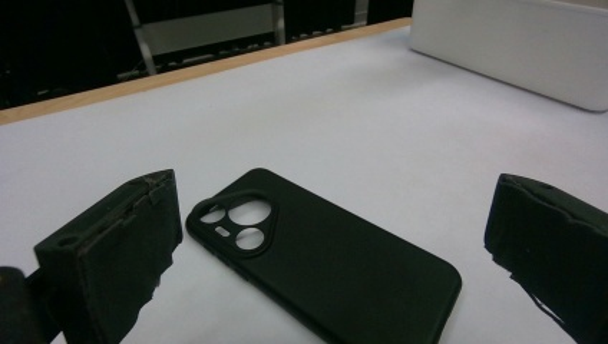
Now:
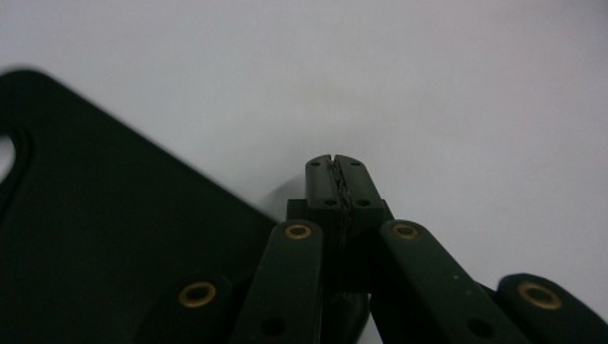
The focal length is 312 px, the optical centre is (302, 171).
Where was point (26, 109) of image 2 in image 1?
[267, 186]
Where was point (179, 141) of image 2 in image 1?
[339, 204]
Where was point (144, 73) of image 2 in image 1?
[312, 171]
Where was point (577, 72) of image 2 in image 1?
[574, 172]
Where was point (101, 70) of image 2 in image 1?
[289, 170]
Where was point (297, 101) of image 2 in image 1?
[399, 186]
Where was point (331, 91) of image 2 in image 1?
[418, 181]
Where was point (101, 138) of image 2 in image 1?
[306, 199]
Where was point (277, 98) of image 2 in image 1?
[387, 184]
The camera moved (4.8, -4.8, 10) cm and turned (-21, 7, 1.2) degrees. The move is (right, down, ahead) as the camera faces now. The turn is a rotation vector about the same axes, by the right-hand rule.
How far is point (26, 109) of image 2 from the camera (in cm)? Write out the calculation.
Match in image 1: (267, 186)
Lens distortion: small
With the camera's turn undone = (267, 186) rotated by (21, -7, -1.2) degrees = (223, 68)
Parallax in x = 223 − 26 = 197 px
Pixels from centre = 223 − 302 = -79 px
Depth = (focal length × move right − pixels from centre × move ahead) ÷ parallax = (312 × 4.8 − (-79) × 10) ÷ 197 = (1497.6 − (-790)) ÷ 197 = 2287.6 ÷ 197 = 11.6 cm
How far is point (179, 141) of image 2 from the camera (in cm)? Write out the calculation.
Match in image 1: (339, 204)
Lens distortion: small
With the camera's turn undone = (339, 204) rotated by (21, -7, -1.2) degrees = (300, 87)
Parallax in x = 300 − 179 = 121 px
Pixels from centre = 300 − 302 = -2 px
Depth = (focal length × move right − pixels from centre × move ahead) ÷ parallax = (312 × 4.8 − (-2) × 10) ÷ 121 = (1497.6 − (-20)) ÷ 121 = 1517.6 ÷ 121 = 12.5 cm
